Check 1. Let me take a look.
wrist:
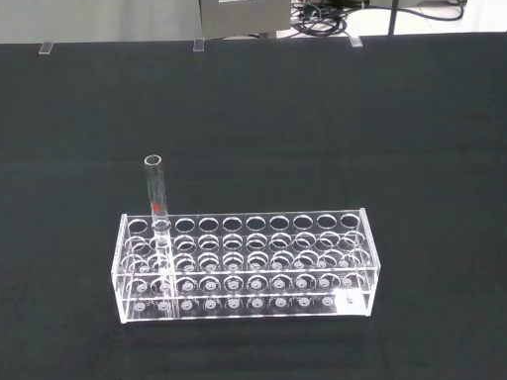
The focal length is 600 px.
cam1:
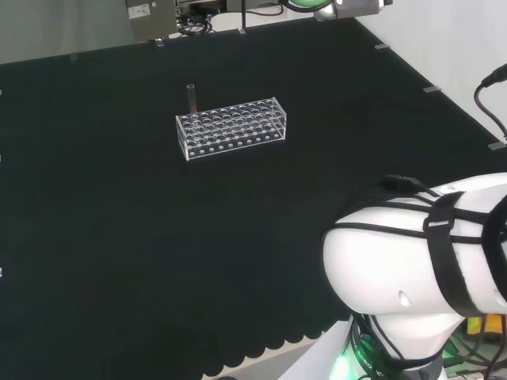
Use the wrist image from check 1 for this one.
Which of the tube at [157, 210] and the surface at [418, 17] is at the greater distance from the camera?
The surface at [418, 17].

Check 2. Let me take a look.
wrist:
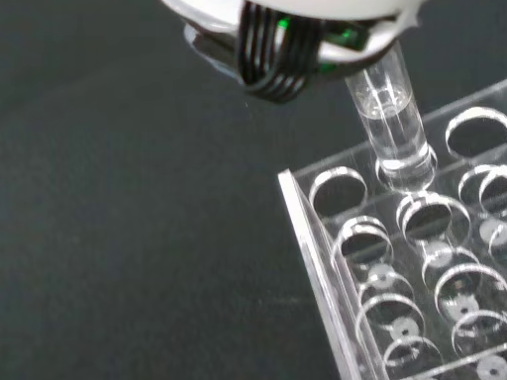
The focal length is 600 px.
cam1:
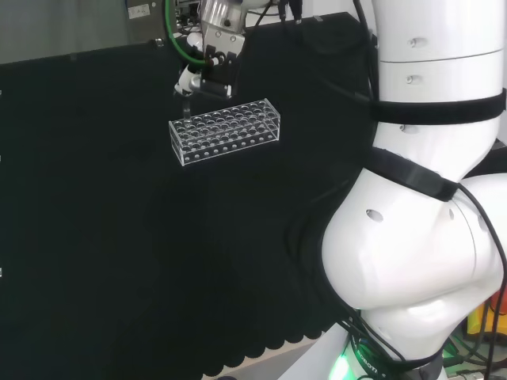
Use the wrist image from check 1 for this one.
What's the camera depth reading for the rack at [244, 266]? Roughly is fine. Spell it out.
Sixty-one centimetres.

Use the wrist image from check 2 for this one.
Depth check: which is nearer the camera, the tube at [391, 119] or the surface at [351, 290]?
The tube at [391, 119].

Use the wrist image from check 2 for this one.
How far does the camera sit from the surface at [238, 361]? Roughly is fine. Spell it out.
Twenty-seven centimetres.

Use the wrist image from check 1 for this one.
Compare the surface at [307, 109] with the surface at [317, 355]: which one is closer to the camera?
The surface at [317, 355].

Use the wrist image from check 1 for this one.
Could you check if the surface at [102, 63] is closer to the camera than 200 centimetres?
Yes.

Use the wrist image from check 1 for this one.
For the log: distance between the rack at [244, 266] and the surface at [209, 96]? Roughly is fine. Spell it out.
Thirty-nine centimetres.

